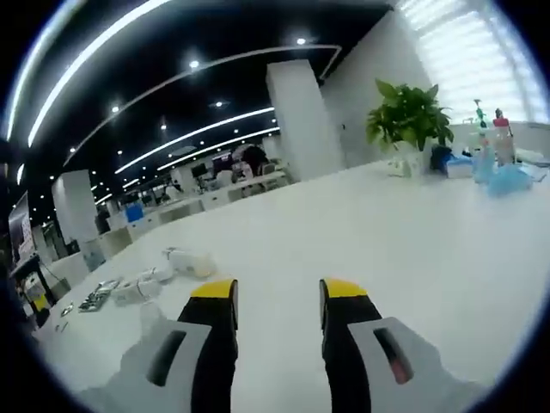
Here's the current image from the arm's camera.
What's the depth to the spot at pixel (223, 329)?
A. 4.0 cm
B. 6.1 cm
B
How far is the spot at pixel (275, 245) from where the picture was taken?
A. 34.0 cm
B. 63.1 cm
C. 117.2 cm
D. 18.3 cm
A
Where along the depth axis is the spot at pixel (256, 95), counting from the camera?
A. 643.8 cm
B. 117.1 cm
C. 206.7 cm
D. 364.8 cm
D
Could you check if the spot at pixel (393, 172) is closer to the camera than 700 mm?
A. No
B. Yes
B
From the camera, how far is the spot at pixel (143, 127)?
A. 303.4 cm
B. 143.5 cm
A
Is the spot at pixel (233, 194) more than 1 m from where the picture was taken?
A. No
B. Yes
B
